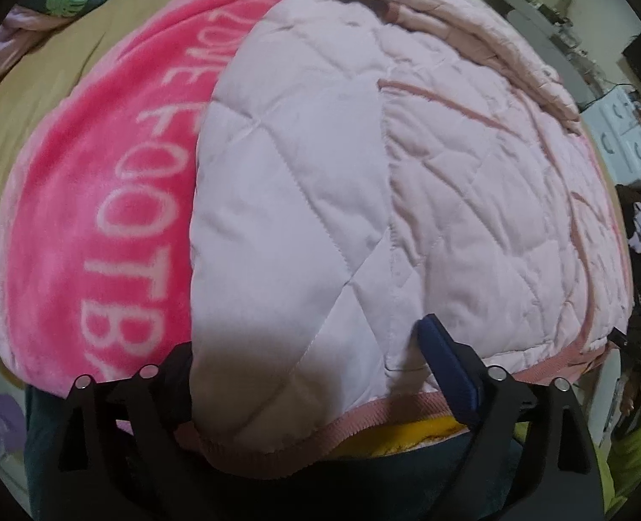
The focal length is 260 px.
d_depth(the surface at [358, 239], the surface at [203, 369]) (cm): 2.2
the surface at [214, 358] vs the surface at [407, 328] closest: surface at [214, 358]
distance camera to the surface at [336, 239] (cm): 9.0
camera range to the surface at [216, 369] (cm): 7.1
